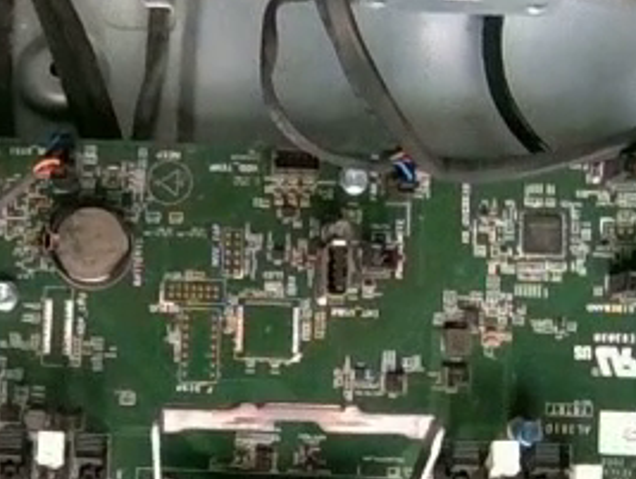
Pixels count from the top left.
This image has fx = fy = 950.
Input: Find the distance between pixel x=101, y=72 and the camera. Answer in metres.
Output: 0.275 m
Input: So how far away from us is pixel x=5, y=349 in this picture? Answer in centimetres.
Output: 24.7 cm
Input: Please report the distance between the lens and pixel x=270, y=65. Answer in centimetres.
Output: 21.4 cm
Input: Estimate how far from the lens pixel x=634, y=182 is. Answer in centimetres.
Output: 27.6 cm
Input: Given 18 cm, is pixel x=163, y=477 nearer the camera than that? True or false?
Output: False
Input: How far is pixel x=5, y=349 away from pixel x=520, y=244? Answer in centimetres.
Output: 14.3 cm
